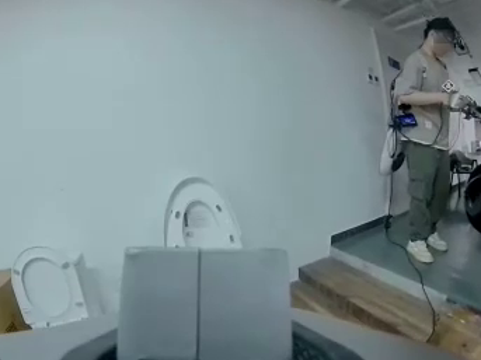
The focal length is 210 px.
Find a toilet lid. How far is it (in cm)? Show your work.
Position in the image: (201, 219)
Endpoints: (166, 212), (230, 212)
Span in pixels = 230 − 166 = 64 px
True span ≈ 34.6 cm
Depth = focal length × true span ÷ span in pixels = 210 × 34.6 ÷ 64 = 113.5 cm
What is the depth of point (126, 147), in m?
1.090
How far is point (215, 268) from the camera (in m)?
0.075
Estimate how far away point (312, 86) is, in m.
1.457
